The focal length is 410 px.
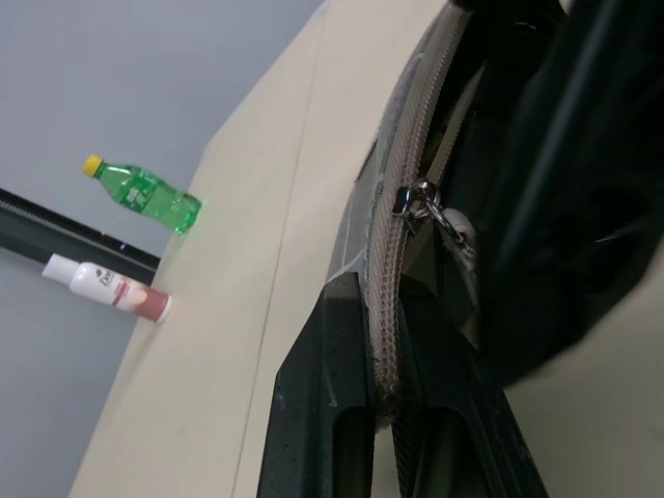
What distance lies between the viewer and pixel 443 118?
0.092 m

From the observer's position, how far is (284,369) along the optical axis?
2.55 inches

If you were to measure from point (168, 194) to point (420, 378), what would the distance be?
594mm

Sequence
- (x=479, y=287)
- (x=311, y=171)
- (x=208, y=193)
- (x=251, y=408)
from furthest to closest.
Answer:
(x=208, y=193) > (x=311, y=171) > (x=251, y=408) > (x=479, y=287)

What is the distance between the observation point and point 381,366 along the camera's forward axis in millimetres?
67

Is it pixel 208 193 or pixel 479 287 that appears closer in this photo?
pixel 479 287

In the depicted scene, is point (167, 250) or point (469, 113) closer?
point (469, 113)

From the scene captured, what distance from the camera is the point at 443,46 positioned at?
8.5 centimetres

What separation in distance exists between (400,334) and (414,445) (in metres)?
0.017

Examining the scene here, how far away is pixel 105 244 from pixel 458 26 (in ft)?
2.984

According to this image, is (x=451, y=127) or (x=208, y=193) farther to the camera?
(x=208, y=193)

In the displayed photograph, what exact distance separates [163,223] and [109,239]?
1.110ft

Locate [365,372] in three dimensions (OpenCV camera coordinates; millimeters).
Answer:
(5, 18, 61)

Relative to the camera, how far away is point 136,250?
892 millimetres

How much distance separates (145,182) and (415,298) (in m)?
0.579

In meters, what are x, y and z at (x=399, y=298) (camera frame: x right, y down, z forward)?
(0.012, 0.008, 0.072)

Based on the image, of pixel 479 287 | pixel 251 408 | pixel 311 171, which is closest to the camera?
pixel 479 287

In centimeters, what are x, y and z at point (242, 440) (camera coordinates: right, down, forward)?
(-5.3, 11.4, 24.7)

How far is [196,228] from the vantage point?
58.7 centimetres

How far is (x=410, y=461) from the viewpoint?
0.211 ft

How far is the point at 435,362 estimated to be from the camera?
0.202 feet

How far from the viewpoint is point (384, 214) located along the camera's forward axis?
0.076 metres

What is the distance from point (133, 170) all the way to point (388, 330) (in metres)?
0.588
